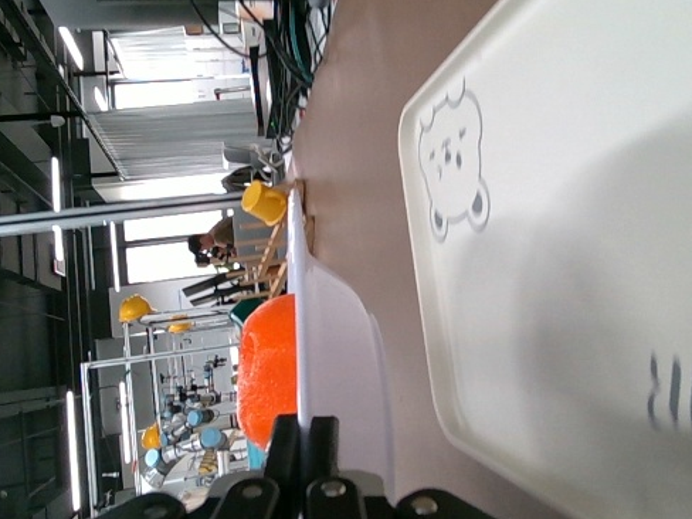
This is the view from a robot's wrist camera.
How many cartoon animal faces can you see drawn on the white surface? You can see one cartoon animal face.
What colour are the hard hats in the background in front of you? Yellow
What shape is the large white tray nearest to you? Rectangular with rounded corners
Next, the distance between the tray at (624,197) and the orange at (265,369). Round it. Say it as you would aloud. sixteen centimetres
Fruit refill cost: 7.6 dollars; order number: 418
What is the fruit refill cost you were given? 7.6 dollars
